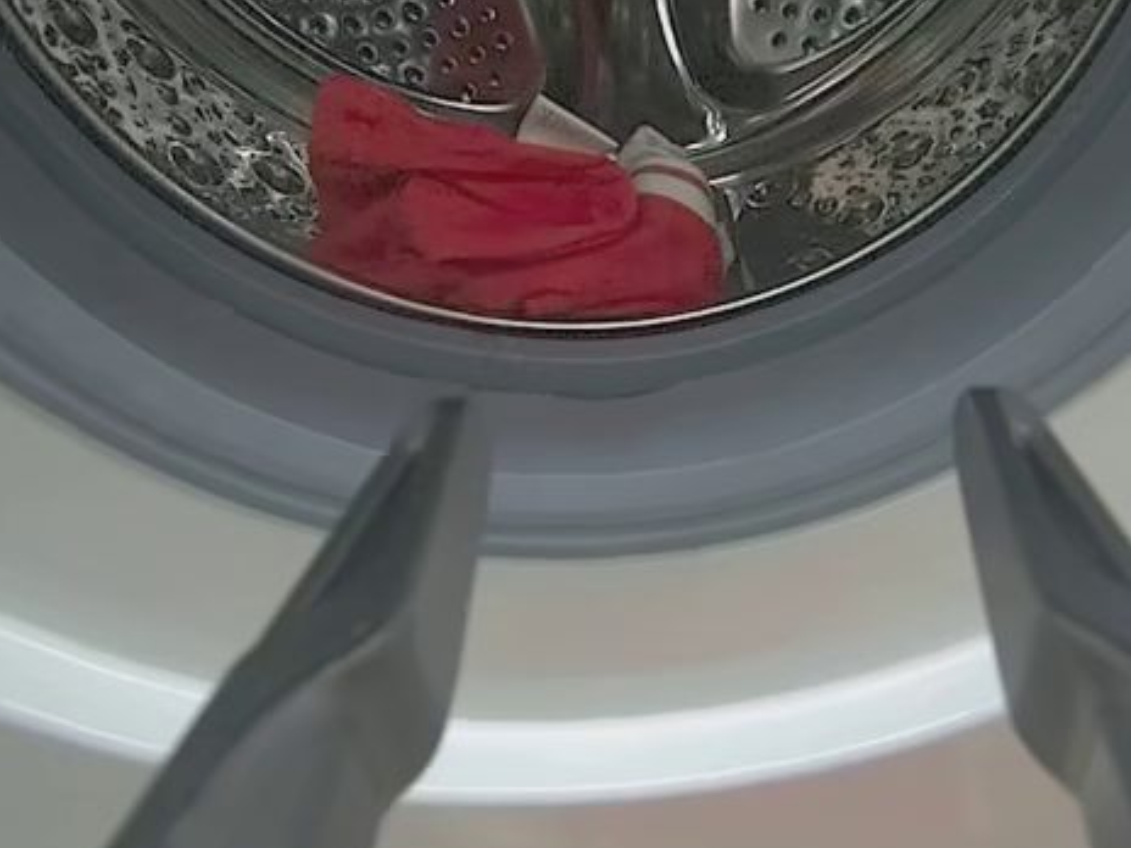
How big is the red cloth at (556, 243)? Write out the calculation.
Actual span ≈ 12.3 cm
Opposite edges: (309, 165), (721, 295)
Span in the image = √((721 - 309)² + (295 - 165)²) = 432 px
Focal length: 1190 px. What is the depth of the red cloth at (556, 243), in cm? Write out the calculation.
Depth = focal length · actual span / span in the image = 1190 · 12.3 / 432 = 33.9 cm
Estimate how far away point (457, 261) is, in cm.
33.5
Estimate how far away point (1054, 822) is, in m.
0.356
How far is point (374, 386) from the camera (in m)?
0.289
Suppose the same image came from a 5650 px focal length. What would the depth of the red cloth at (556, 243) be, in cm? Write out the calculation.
Depth = focal length · actual span / span in the image = 5650 · 12.3 / 432 = 160.9 cm
